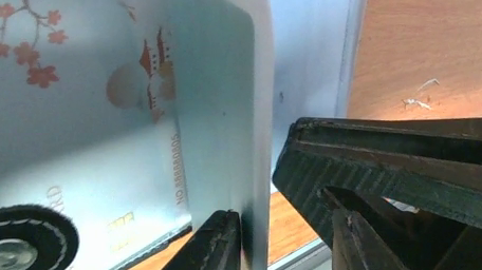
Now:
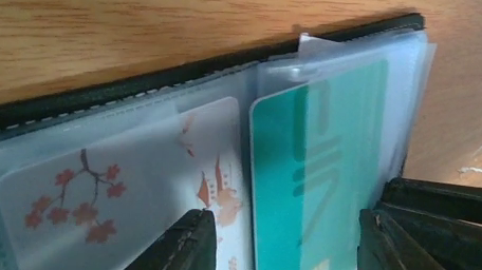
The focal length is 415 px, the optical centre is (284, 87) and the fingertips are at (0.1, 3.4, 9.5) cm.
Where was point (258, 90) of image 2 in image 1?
out of view
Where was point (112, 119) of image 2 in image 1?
out of view
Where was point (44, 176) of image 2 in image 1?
out of view
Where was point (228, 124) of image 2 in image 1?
out of view
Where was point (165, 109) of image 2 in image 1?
out of view
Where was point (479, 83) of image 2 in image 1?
[425, 16]
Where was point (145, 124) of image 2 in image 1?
out of view
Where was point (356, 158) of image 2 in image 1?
[301, 59]
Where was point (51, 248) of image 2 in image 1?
out of view
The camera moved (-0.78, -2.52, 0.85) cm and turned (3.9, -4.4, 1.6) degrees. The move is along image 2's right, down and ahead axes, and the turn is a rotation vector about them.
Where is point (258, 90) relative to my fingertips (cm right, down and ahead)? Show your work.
Match in image 1: out of view, so can't triangulate
Estimated depth ≈ 10.8 cm
Right of the camera = (x - centre x) × depth / focal length = (258 - 284) × 10.8 / 415 = -0.7 cm
Down from the camera = (y - centre y) × depth / focal length = (90 - 87) × 10.8 / 415 = 0.1 cm
Offset = (right, down, depth) - fingertips = (-0.7, 0.1, 10.8) - (0.1, 3.4, 9.5) = (-0.8, -3.3, 1.3) cm
Between the fingers? no
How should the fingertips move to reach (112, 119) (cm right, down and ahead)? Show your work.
Match in image 1: out of view, so can't triangulate
Estimated depth ≈ 8.4 cm
Right of the camera = (x - centre x) × depth / focal length = (112 - 284) × 8.4 / 415 = -3.5 cm
Down from the camera = (y - centre y) × depth / focal length = (119 - 87) × 8.4 / 415 = 0.6 cm
Offset = (right, down, depth) - fingertips = (-3.5, 0.6, 8.4) - (0.1, 3.4, 9.5) = (-3.6, -2.8, -1.1) cm
Between the fingers? no
